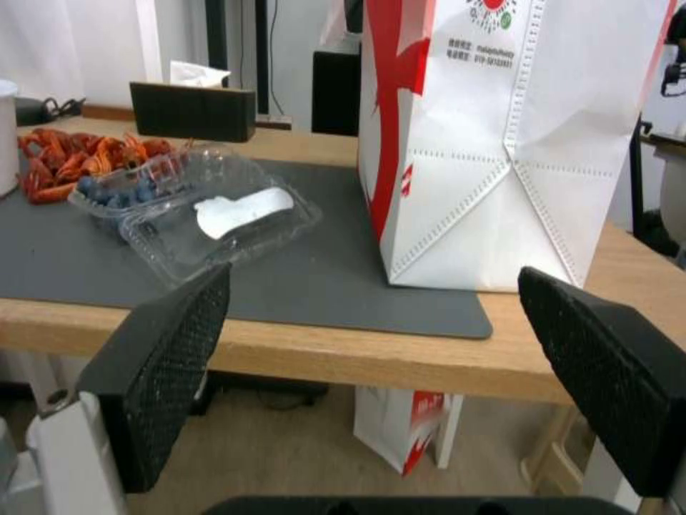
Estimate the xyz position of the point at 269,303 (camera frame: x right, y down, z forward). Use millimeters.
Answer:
(-67, 28, 296)

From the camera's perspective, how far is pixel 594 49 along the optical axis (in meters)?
0.274

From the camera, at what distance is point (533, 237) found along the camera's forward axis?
0.323 m

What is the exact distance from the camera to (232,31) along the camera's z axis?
1.088 meters

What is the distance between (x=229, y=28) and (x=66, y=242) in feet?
2.969

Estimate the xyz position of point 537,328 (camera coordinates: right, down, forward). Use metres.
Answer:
(0.062, 0.017, 0.113)

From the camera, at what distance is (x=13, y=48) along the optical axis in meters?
0.809

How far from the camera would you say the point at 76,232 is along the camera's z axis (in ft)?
1.207

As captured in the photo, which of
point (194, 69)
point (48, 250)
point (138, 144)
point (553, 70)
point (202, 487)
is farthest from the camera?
point (202, 487)

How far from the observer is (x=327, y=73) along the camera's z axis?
259.4cm

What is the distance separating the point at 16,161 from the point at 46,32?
1.832 feet

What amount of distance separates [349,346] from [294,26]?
2.582m

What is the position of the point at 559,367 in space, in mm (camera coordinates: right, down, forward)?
(63, 24, 102)

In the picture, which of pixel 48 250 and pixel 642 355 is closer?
pixel 642 355

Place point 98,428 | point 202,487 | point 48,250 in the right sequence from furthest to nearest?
point 202,487 → point 48,250 → point 98,428

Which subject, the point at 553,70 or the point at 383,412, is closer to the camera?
the point at 553,70

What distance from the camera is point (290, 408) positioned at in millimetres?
1268

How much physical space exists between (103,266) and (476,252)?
351mm

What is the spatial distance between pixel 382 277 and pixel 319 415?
101.4 centimetres

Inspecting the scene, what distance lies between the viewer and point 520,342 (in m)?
0.281

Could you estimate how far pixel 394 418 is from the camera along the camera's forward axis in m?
1.063

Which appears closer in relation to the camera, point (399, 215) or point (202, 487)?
point (399, 215)

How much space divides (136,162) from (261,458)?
841mm
